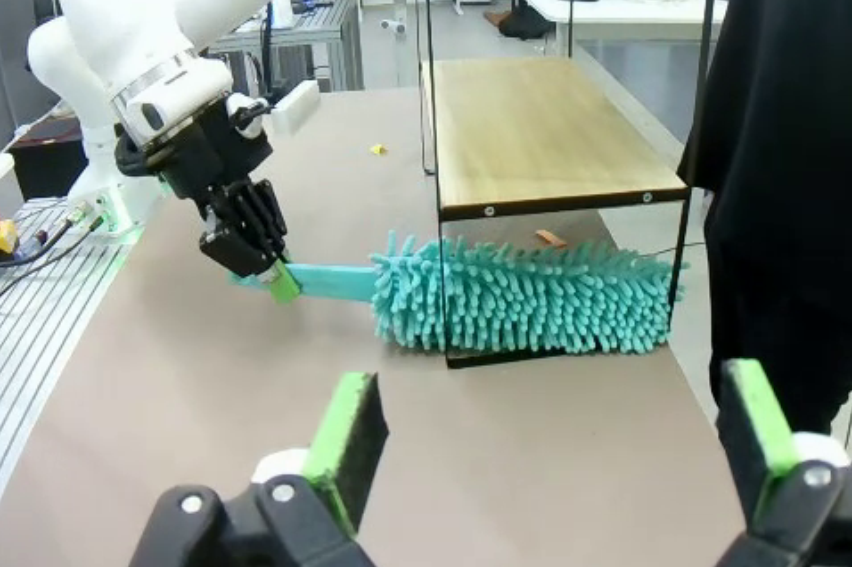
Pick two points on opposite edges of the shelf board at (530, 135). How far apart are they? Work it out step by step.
Real size ≈ 18.6 cm
Opposite edges: (438, 141), (634, 129)
Size in the image = √((634 - 438)² + (141 - 129)²) = 196 px
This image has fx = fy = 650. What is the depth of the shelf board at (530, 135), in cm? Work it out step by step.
Depth = focal length × real size / size in the image = 650 × 18.6 / 196 = 61.7 cm
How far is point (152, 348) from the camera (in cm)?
58.3
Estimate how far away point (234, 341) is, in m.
0.593
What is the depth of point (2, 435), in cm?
63.2
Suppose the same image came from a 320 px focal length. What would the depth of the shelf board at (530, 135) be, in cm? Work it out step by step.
Depth = focal length × real size / size in the image = 320 × 18.6 / 196 = 30.4 cm
